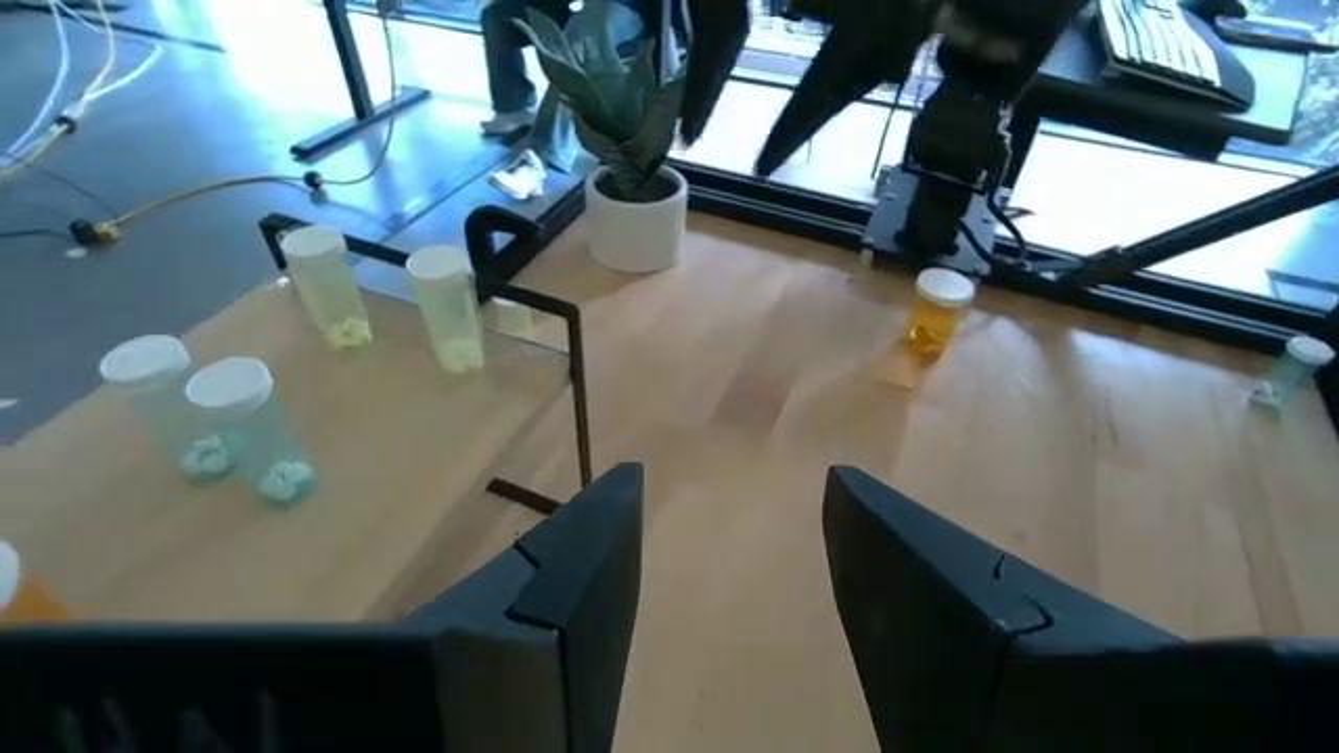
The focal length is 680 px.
Q1. To get the white-capped medicine bottle seen at column 231, row 388 more centred, should the arm rotate the camera a bit left?
A1. Yes.

Q2. Within the frame, could more equal-width items be lined up side by side to the left of the white cap seen at column 151, row 356 than to its right?
A2. No.

